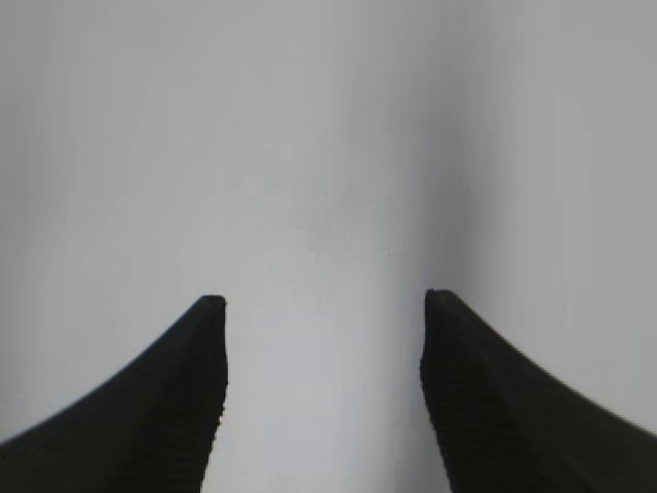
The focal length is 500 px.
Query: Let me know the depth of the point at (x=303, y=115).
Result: about 15.4 in
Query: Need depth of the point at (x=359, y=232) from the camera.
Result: about 15.2 in
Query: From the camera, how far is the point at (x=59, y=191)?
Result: about 15.9 in
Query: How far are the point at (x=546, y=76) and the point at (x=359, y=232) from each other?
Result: about 7.1 in
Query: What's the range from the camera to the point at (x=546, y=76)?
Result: about 14.9 in
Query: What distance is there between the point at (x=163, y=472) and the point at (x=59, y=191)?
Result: about 15.1 in
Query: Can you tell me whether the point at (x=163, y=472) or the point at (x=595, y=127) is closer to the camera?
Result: the point at (x=163, y=472)
